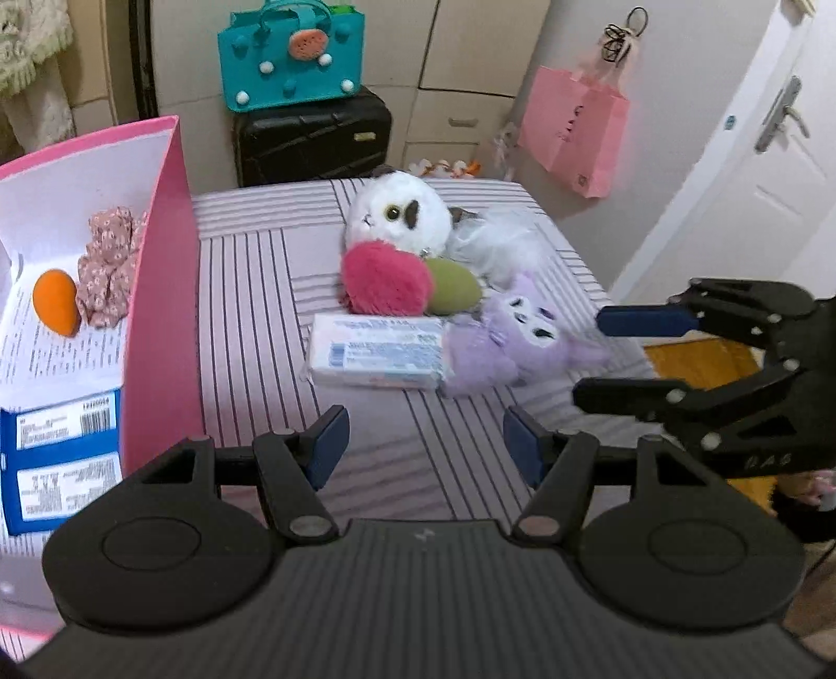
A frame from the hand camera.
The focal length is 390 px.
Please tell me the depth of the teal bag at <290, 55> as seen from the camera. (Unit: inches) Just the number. 24
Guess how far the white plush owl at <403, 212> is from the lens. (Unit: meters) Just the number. 0.25
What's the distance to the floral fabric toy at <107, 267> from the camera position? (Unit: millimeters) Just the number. 198
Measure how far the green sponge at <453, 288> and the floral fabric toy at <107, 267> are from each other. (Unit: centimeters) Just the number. 24
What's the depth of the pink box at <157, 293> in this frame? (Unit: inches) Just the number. 6
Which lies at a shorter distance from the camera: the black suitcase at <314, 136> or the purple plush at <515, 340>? purple plush
